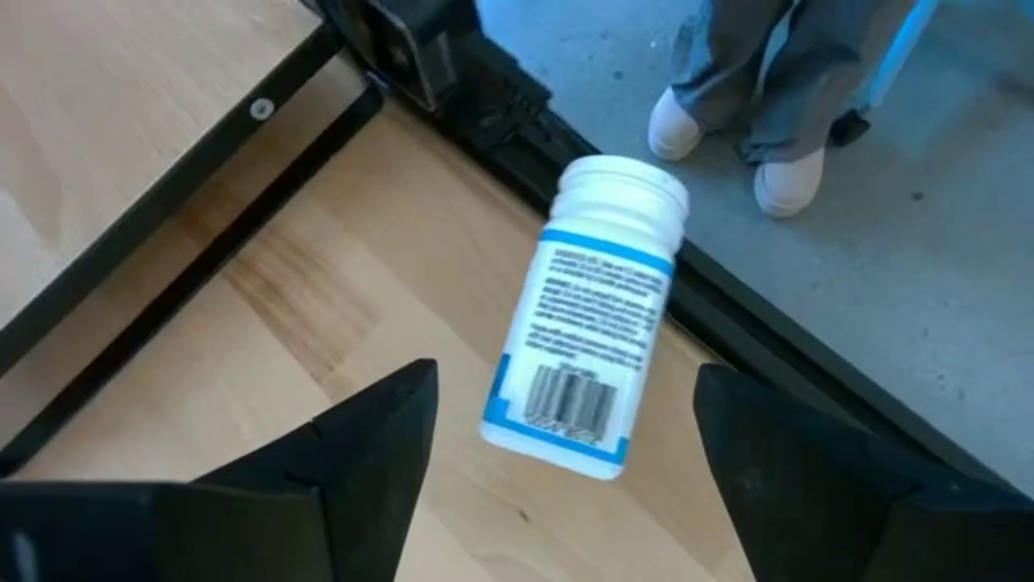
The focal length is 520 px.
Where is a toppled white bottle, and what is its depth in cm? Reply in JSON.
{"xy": [590, 317], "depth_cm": 13.9}
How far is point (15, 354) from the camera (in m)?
0.175
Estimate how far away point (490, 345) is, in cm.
19.5
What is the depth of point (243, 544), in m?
0.046
